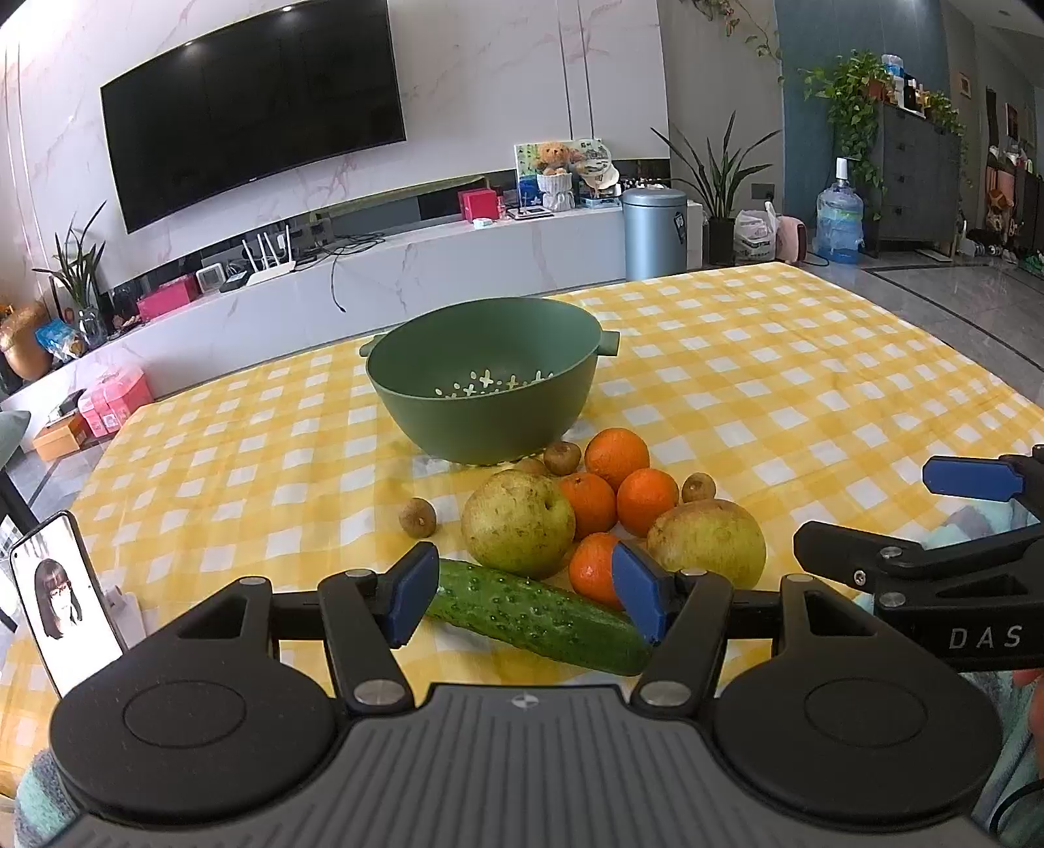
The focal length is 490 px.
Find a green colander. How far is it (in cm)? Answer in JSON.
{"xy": [476, 372], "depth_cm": 48.0}
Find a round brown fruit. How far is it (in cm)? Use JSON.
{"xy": [418, 519], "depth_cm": 31.4}
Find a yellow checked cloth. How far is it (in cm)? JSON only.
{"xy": [763, 378], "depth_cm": 44.2}
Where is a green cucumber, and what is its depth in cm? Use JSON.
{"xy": [534, 616], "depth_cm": 22.4}
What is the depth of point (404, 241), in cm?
164.5
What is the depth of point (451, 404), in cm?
31.1
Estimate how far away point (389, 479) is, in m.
0.371
